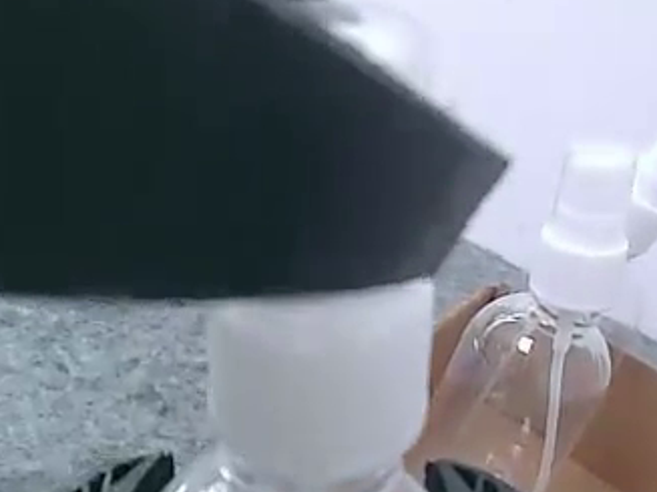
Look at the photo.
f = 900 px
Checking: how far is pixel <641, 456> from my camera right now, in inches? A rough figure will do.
14 inches

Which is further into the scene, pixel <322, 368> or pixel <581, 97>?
Pixel <581, 97>

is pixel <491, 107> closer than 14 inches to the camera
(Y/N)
N

